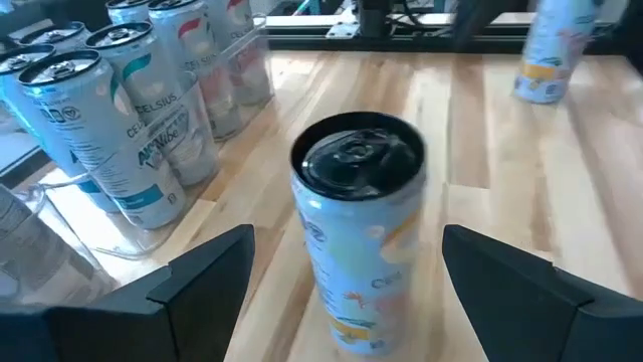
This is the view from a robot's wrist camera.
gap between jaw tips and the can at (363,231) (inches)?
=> 0.3 in.
